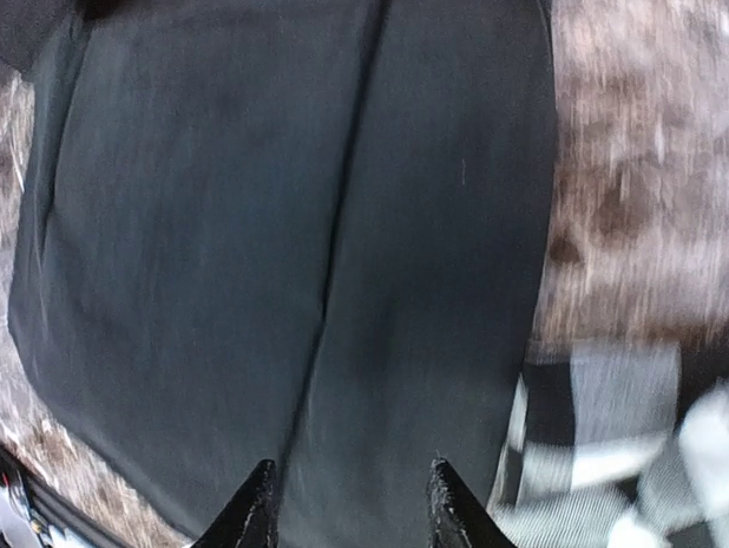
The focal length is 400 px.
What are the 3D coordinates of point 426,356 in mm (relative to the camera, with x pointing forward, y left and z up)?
(163, -26, -34)

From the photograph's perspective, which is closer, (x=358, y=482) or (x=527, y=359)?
(x=527, y=359)

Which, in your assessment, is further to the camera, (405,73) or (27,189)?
(27,189)

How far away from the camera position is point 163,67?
0.696 feet

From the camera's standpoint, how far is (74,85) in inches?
9.99

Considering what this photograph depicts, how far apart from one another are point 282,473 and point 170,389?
0.272 feet

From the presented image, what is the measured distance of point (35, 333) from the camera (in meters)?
0.280

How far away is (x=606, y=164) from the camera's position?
13.6 cm

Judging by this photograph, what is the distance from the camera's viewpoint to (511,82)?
0.147m

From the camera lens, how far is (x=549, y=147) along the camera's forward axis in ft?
0.471

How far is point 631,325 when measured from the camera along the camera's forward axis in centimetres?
13.5

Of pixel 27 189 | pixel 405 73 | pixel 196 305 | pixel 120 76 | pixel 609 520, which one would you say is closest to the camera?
pixel 609 520

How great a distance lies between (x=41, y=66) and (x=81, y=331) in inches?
11.23

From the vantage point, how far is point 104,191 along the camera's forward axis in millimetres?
233

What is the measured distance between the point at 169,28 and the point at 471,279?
0.243m

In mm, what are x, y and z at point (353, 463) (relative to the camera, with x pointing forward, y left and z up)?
(178, 5, -90)

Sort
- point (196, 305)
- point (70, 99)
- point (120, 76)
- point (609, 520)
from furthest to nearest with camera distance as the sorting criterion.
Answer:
point (70, 99)
point (120, 76)
point (196, 305)
point (609, 520)

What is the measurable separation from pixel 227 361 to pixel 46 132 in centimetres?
28.2

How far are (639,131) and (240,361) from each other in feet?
0.691

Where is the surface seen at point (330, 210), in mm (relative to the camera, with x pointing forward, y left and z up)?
(175, 15, 28)

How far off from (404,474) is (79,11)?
0.446 meters

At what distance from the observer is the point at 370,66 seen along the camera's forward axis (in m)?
0.167

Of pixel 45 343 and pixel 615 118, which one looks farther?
pixel 45 343
